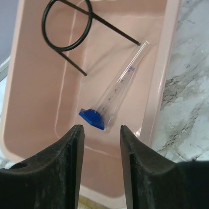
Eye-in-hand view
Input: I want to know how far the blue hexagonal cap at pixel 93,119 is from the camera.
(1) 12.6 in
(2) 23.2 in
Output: (1)
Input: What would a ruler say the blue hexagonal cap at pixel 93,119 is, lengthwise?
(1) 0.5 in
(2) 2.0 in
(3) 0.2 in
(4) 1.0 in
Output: (2)
